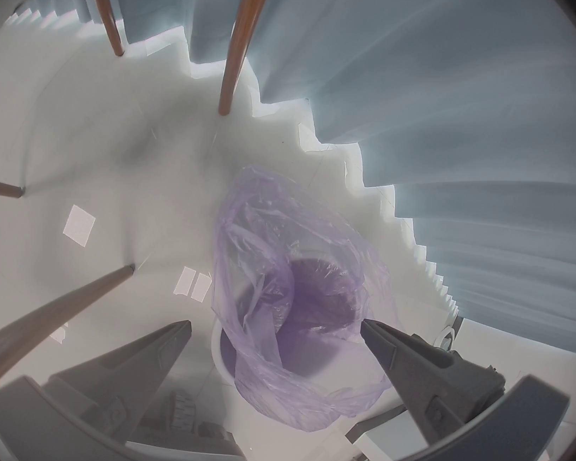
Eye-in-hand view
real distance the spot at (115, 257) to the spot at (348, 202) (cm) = 65.4
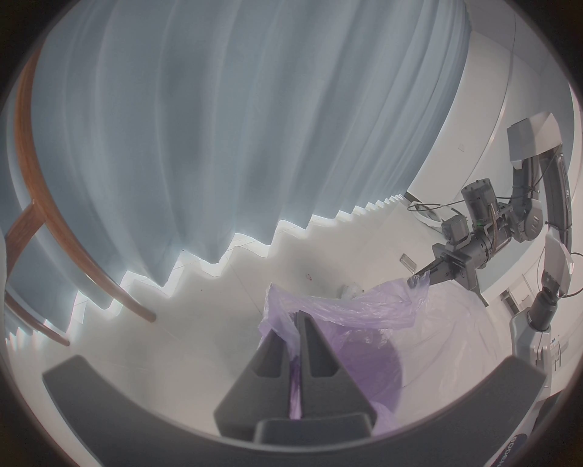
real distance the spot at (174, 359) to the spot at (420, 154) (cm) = 211.5
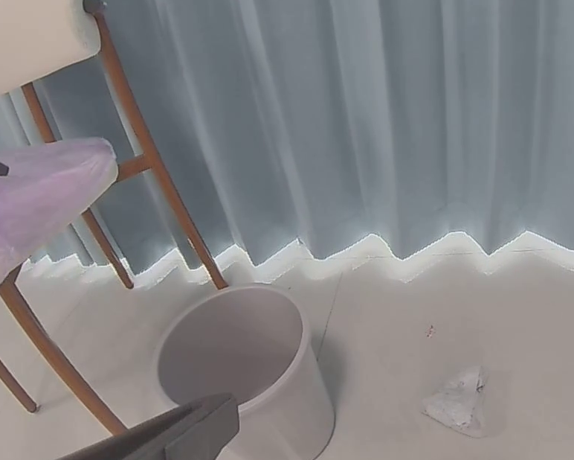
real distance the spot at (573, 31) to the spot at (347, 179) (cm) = 56.0
